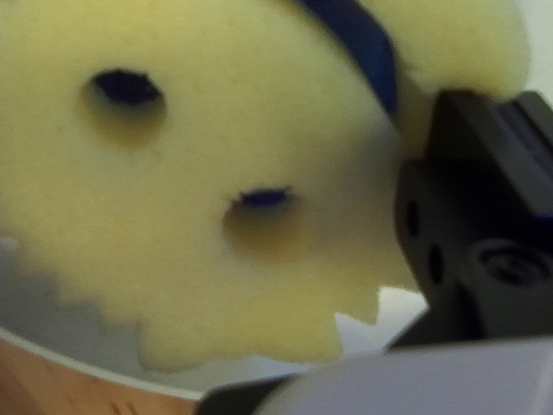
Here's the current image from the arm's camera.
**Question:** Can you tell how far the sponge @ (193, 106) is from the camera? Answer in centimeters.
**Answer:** Around 15.7cm

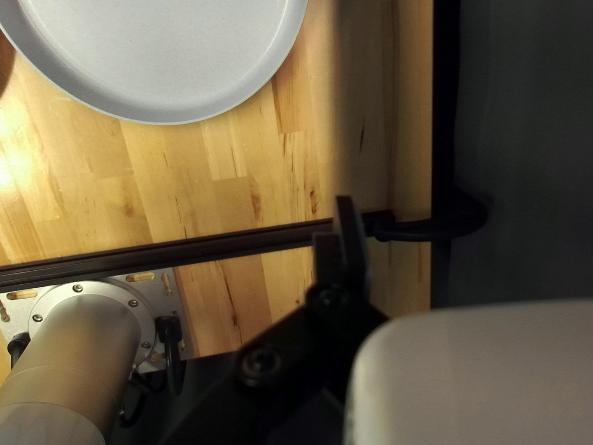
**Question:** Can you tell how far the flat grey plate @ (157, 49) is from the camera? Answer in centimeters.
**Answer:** Around 37.2cm

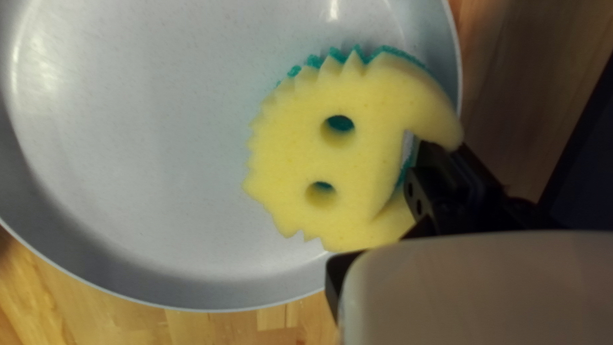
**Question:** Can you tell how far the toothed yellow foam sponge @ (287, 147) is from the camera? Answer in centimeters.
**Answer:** Around 14.9cm

